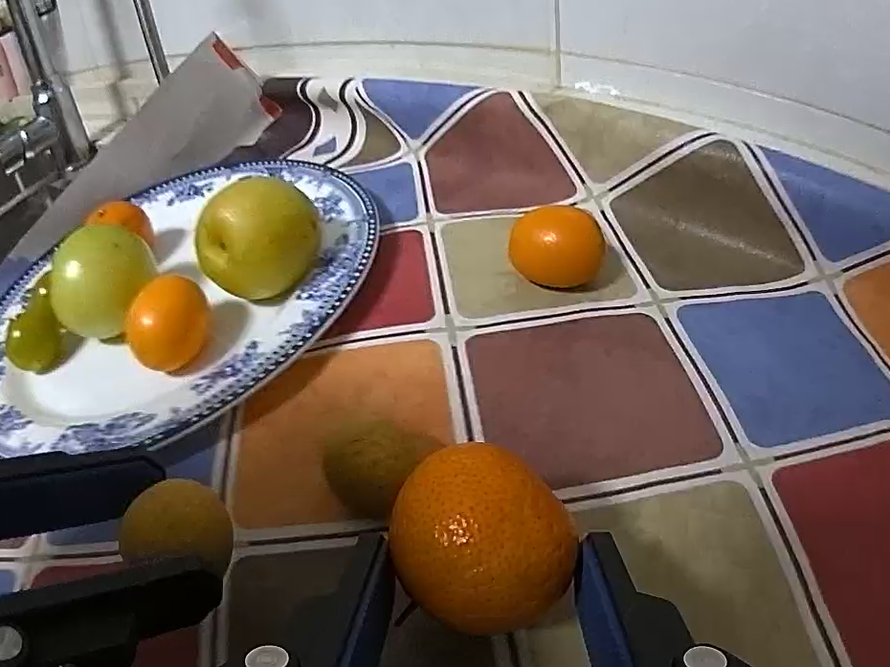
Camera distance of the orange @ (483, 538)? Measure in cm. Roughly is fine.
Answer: The camera is 10 centimeters from the orange @ (483, 538).
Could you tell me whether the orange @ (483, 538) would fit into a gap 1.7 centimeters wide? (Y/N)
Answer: N
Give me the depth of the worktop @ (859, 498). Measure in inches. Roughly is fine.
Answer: Somewhere near 6 inches.
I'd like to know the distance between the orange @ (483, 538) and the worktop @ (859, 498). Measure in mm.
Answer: Roughly 118 millimeters.
